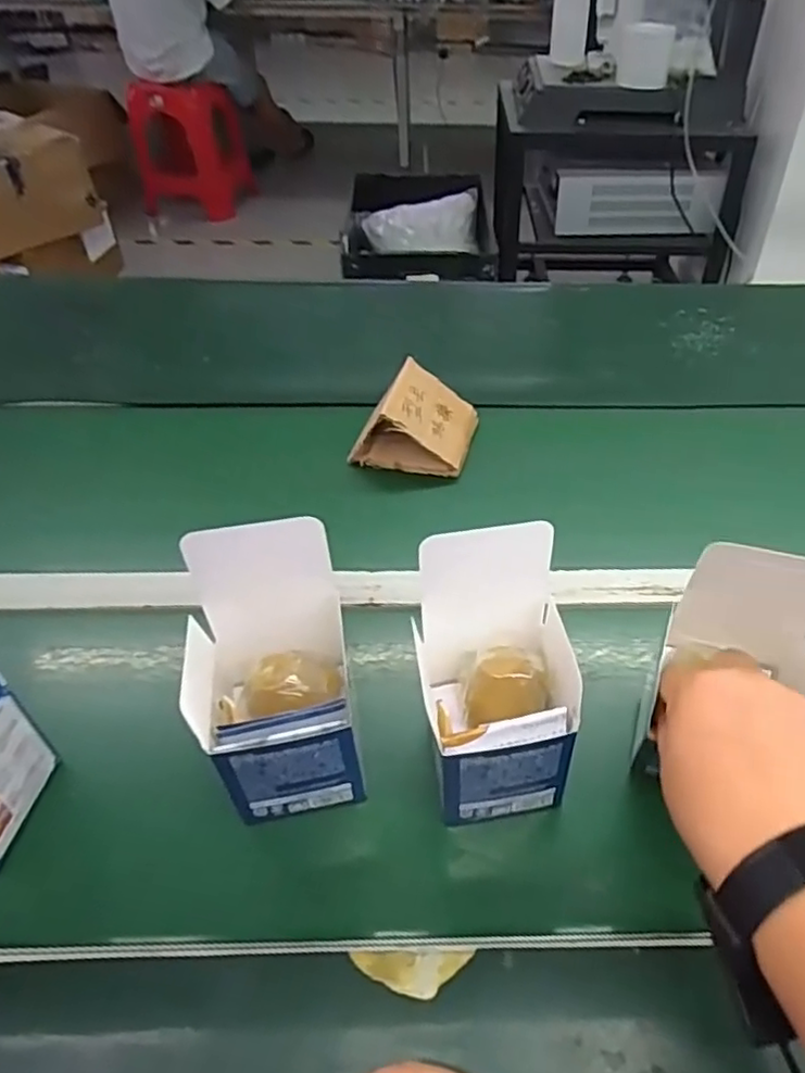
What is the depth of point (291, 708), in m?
0.38
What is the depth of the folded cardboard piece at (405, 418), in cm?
72.2
